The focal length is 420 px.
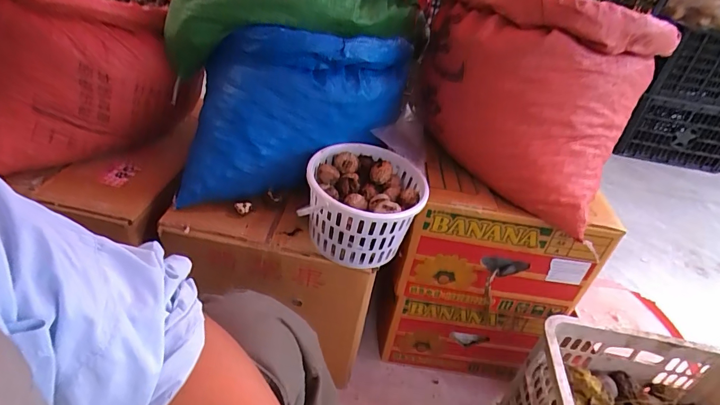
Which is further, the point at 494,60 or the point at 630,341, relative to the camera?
the point at 630,341

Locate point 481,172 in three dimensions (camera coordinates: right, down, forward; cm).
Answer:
(19.6, -4.9, 68.1)

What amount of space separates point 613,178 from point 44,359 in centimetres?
171.5

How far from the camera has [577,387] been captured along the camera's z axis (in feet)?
2.172

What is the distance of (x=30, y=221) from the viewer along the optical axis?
0.683ft

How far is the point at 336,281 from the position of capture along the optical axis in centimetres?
63.9

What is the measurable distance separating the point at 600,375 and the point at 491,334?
18.7 centimetres

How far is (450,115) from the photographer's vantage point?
2.295 ft

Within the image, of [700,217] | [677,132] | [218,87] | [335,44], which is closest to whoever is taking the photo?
[335,44]

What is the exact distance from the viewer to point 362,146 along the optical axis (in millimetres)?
663

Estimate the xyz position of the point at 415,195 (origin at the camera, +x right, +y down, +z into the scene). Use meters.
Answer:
(0.081, -0.010, 0.606)

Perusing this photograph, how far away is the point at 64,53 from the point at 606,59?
2.391ft

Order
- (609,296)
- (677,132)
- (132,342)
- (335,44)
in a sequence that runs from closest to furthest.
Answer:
1. (132,342)
2. (335,44)
3. (609,296)
4. (677,132)

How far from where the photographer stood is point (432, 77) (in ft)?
2.139

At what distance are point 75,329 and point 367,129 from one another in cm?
48.7

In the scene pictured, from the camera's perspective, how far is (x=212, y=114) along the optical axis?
612 mm

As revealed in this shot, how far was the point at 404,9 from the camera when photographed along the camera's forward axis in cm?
57.4

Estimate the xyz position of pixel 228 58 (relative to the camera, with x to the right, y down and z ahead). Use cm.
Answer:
(-18.7, -20.5, 59.8)

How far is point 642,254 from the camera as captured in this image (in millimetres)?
1259

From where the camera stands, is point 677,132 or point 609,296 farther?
point 677,132

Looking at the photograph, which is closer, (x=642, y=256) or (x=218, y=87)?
(x=218, y=87)

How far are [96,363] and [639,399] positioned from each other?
793mm

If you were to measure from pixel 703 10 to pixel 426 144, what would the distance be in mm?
1241
